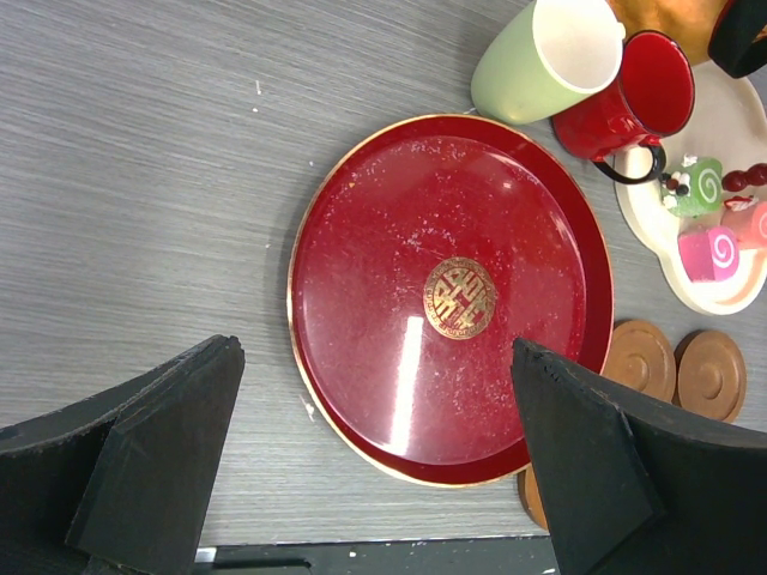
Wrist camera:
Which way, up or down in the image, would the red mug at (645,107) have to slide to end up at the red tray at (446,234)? Down.
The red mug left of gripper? No.
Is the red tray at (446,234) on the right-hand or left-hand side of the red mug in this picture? Left.
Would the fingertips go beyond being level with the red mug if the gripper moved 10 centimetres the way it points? No.
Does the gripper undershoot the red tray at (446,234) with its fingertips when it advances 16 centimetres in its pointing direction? Yes.
